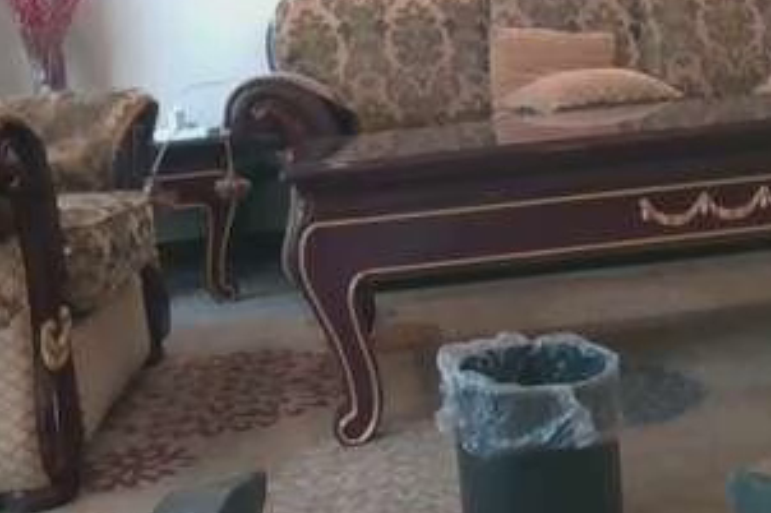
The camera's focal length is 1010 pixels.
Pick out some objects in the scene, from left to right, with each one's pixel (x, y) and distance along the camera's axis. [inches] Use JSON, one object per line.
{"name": "wooden side table", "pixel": [197, 172], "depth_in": 117.7}
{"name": "beige throw pillow", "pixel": [519, 57], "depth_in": 135.6}
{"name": "beige throw pillow", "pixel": [608, 85], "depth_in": 118.5}

